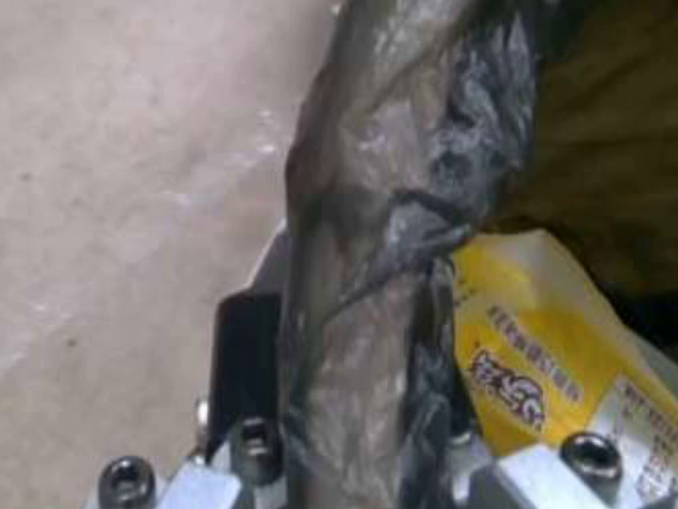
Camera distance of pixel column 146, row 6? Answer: Approx. 34.2 in.
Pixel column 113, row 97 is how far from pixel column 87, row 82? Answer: Approx. 1.5 in.
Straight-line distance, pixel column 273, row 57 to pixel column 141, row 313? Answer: Approx. 14.0 in.
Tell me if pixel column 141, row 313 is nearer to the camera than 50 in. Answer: Yes.
